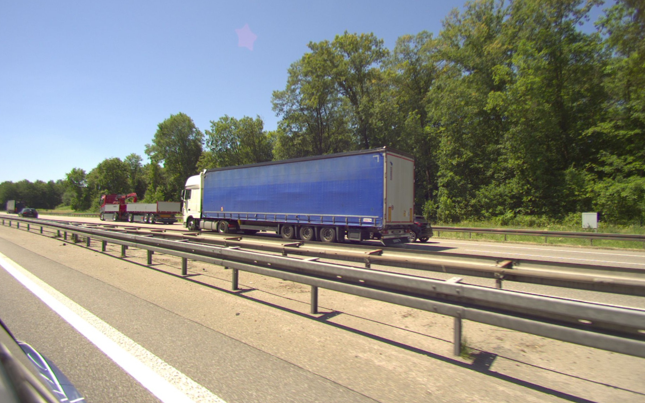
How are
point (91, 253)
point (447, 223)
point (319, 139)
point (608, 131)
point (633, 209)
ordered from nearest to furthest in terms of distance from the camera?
point (91, 253), point (447, 223), point (633, 209), point (608, 131), point (319, 139)

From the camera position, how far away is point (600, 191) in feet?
93.6

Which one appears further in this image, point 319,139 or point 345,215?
point 319,139

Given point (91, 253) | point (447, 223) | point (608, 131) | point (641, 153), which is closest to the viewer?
point (91, 253)

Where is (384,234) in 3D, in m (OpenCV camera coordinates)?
(2.49, 1.29, 13.73)

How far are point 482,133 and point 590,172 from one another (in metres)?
11.5

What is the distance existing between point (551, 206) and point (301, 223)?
26.3 metres

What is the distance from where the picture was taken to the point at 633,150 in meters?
34.2

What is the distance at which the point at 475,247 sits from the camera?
52.1ft

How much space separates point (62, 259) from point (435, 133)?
1715 inches

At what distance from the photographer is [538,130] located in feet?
112

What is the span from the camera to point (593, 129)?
31470 mm

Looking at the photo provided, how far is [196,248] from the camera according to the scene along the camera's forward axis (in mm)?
12760

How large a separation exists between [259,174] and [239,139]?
59.0m

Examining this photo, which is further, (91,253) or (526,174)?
(526,174)

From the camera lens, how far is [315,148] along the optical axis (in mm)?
56877

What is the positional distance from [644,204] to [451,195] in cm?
2751

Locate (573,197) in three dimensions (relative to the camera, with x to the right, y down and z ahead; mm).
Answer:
(22231, -372, 30317)

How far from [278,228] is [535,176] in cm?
2617

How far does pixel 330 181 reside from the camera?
49.9 ft

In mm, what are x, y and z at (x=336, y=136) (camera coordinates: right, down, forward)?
(2362, -10713, 58135)

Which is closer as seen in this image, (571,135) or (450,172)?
(450,172)

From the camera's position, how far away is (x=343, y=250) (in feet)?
42.9
